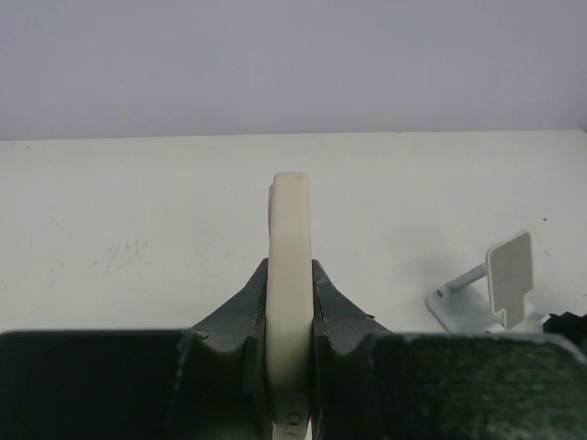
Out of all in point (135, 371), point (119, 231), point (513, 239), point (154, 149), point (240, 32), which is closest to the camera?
point (135, 371)

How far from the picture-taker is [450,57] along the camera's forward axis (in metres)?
0.560

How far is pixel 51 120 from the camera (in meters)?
0.543

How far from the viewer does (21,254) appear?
1.319 feet

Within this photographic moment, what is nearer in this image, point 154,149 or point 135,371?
point 135,371

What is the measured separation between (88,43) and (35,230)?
0.829 feet

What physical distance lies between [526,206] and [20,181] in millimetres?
716

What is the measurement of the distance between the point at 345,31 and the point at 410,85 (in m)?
0.152

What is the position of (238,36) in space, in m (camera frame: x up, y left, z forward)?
(0.260, 0.078, 0.491)

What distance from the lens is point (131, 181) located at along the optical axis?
0.492m

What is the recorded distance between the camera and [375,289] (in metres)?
0.415

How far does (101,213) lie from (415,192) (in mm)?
431

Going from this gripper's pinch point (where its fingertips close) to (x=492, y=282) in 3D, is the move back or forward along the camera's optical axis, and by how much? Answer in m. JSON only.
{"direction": "forward", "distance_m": 0.170}

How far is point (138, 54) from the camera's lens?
0.489m

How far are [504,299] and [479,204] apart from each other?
230mm

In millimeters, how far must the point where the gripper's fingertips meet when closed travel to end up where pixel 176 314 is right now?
266

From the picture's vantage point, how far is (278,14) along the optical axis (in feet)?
1.563

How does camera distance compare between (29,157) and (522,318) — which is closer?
(522,318)

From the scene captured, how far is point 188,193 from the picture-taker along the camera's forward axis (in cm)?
48.5

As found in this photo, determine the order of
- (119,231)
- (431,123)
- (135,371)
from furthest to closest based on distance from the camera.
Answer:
(431,123) > (119,231) > (135,371)

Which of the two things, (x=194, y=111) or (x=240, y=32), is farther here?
(x=194, y=111)

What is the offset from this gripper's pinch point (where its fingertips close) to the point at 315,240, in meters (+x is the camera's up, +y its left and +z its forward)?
(-0.001, -0.027, 0.304)

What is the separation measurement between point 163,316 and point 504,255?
335mm

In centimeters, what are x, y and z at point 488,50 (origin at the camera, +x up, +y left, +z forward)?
(27.6, -30.4, 56.1)

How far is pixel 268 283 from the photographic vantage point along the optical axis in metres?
0.098

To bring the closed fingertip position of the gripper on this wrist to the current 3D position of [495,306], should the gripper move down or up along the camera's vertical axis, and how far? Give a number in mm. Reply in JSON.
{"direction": "down", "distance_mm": 57}

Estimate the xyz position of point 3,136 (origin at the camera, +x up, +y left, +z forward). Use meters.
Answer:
(0.138, 0.451, 0.549)
